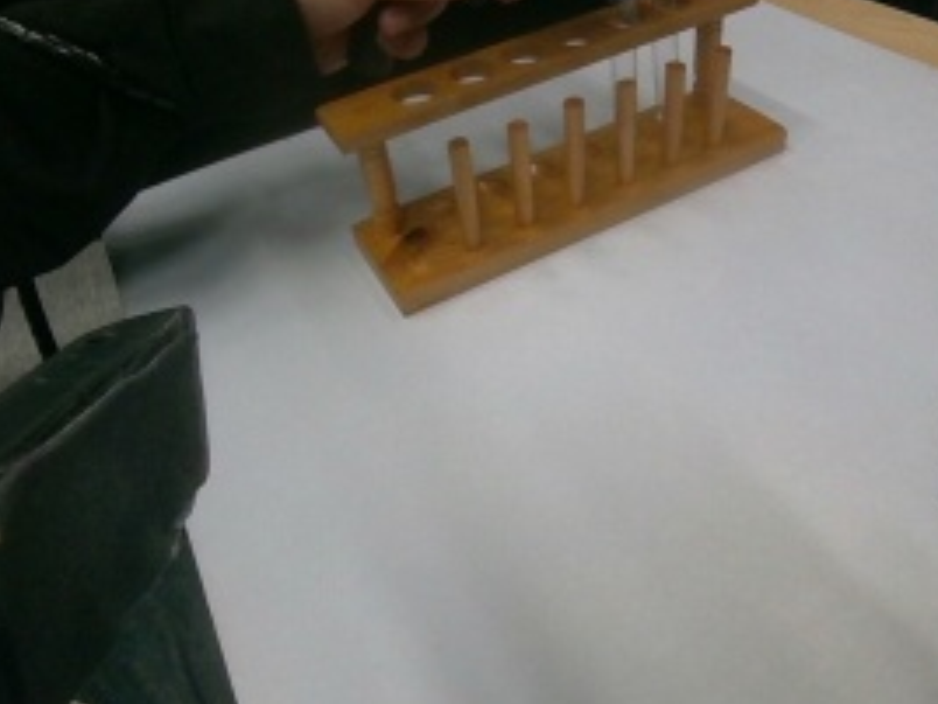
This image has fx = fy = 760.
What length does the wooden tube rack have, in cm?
19.9
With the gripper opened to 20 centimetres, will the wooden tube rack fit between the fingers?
Yes.
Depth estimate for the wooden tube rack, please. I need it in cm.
38.3
